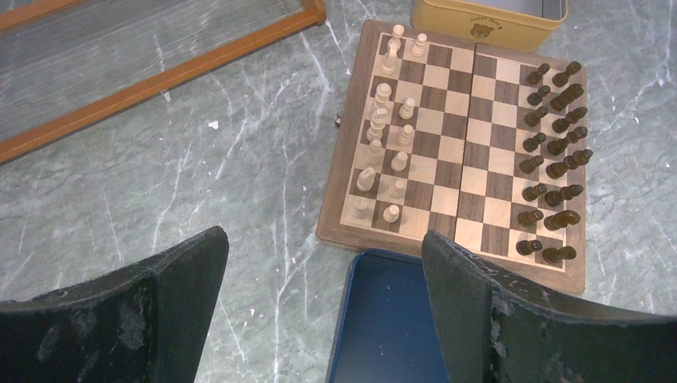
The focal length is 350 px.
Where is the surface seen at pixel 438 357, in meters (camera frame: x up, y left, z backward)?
(-0.169, -0.104, -0.353)

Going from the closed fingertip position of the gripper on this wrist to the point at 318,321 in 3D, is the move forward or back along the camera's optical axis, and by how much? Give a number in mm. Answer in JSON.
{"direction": "forward", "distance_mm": 210}

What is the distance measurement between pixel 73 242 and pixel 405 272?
1.186 feet

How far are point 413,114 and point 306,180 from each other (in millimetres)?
147

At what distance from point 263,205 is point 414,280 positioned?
7.35 inches

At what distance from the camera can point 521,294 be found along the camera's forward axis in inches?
3.12

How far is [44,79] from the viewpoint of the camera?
16.54 inches

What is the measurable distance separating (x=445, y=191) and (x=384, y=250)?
105 millimetres

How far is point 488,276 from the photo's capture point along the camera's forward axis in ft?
0.307

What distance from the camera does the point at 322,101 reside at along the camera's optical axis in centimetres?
43.1

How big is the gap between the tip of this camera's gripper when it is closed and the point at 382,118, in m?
0.231

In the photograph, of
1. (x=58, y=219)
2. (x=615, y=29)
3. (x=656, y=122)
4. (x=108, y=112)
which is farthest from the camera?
(x=615, y=29)

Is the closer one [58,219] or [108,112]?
[58,219]

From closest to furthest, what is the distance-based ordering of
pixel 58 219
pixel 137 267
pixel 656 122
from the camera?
pixel 137 267 < pixel 58 219 < pixel 656 122

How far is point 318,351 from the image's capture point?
0.351m

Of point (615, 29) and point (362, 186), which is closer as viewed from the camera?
point (362, 186)

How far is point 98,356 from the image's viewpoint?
0.069 metres

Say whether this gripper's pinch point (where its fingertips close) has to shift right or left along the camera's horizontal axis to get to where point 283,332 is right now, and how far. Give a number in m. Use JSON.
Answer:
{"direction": "left", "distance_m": 0.050}

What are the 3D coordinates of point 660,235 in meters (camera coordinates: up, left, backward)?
(-0.050, -0.381, -0.402)

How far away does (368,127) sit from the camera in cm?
39.8

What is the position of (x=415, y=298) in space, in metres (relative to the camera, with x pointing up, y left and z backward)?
(-0.112, -0.083, -0.366)

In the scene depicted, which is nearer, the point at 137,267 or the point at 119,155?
the point at 137,267

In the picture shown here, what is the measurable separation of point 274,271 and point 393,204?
0.482 ft

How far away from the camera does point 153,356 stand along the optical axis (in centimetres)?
9.0

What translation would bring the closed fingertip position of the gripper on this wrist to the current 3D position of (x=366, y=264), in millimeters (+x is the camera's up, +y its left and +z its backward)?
(-59, -37, -223)

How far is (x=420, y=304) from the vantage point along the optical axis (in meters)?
0.365

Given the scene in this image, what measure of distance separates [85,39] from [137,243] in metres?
0.282
